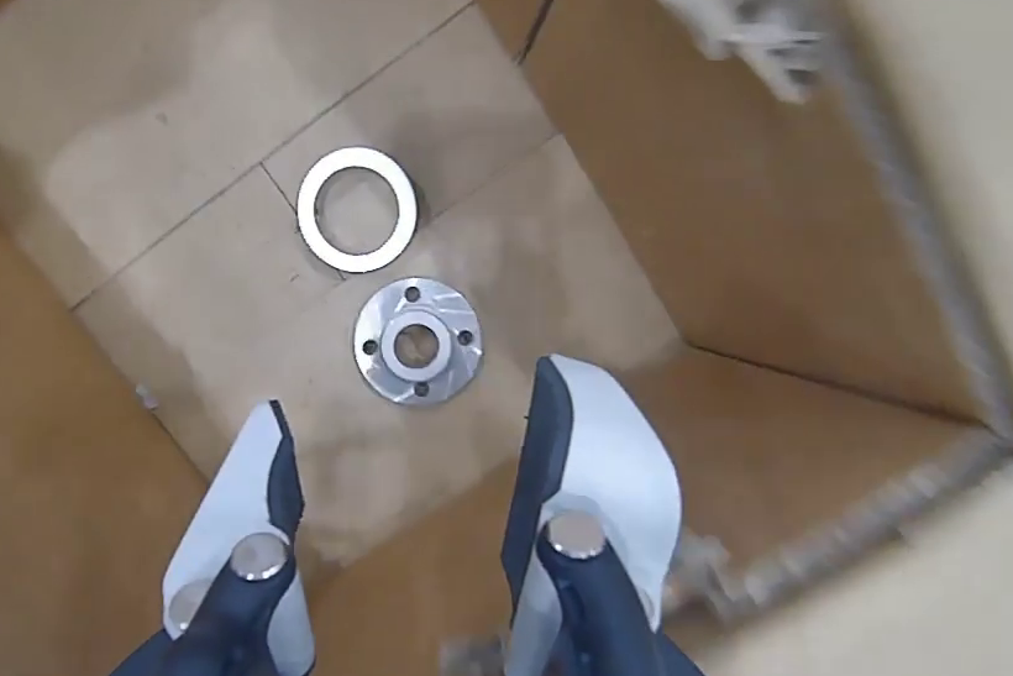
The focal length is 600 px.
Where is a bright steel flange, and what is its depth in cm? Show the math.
Location: (416, 334)
Edge pixels: (353, 341), (481, 341)
Span in pixels = 481 - 353 = 128 px
Real span ~ 5.8 cm
Distance = focal length * real span / span in pixels = 600 * 5.8 / 128 = 27.2 cm
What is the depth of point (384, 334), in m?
0.273
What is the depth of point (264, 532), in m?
0.090
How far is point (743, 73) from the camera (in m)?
0.127
